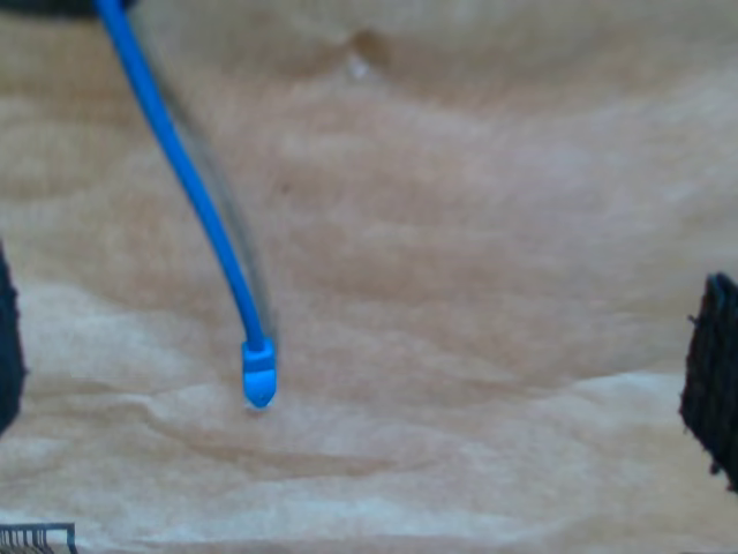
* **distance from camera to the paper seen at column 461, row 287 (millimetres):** 275
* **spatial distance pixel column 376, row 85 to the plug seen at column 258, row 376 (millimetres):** 116
